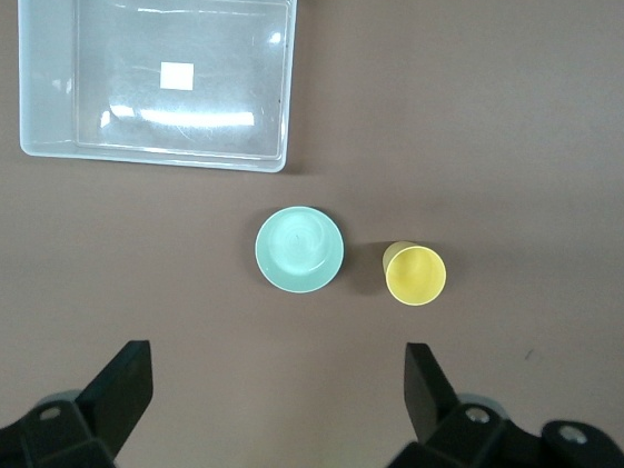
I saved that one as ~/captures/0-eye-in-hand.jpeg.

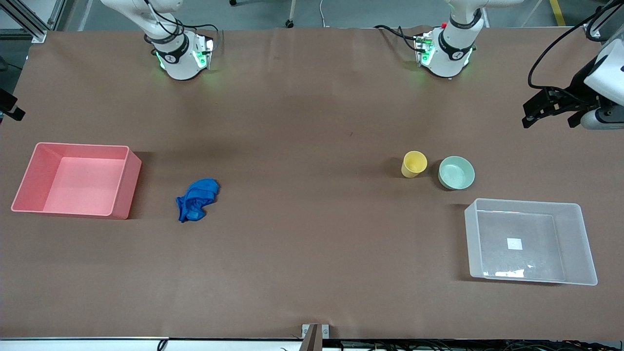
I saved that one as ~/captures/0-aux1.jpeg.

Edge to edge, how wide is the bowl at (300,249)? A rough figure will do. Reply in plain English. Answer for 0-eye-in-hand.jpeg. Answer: It measures about 13 cm.
